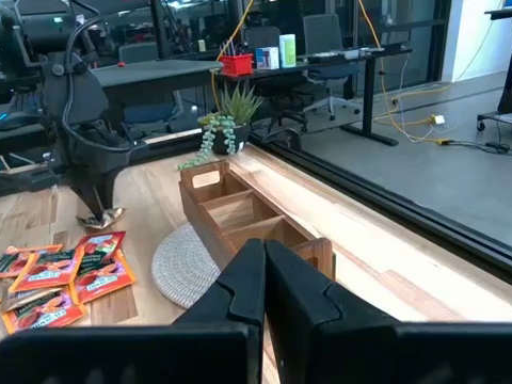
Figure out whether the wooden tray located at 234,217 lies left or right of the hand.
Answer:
Left
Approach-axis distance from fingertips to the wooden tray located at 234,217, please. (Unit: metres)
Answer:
About 0.284 metres
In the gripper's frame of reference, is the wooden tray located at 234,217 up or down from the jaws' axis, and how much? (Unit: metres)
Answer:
Down: 0.118 metres
